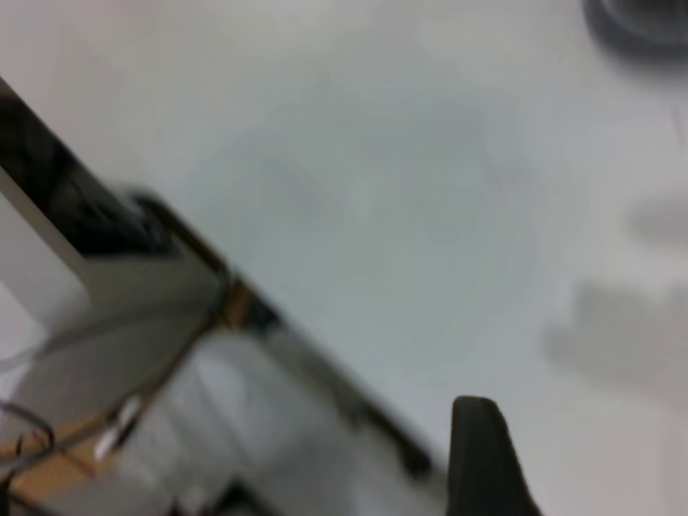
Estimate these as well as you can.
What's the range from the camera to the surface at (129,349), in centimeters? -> The depth is 49.4 centimeters.
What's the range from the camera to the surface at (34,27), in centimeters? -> The depth is 53.0 centimeters.
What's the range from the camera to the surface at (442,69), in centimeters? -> The depth is 40.4 centimeters.
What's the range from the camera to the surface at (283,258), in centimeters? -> The depth is 44.7 centimeters.
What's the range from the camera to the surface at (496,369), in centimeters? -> The depth is 39.5 centimeters.
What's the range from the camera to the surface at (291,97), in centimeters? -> The depth is 44.2 centimeters.
